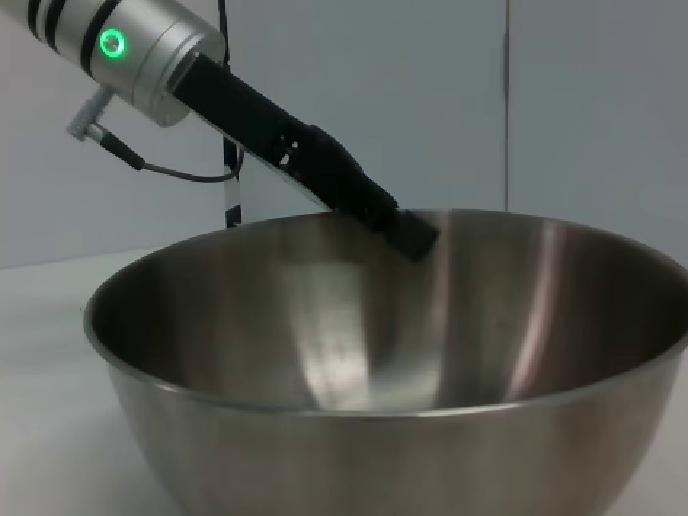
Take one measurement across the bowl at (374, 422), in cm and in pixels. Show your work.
Actual size ≈ 19.0 cm
Opposite edges: (124, 409), (667, 397)
Size in the image = √((667 - 124)² + (409 - 397)²) = 543 px
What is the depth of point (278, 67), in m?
0.968
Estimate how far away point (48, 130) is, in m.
0.906
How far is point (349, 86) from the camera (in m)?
0.873
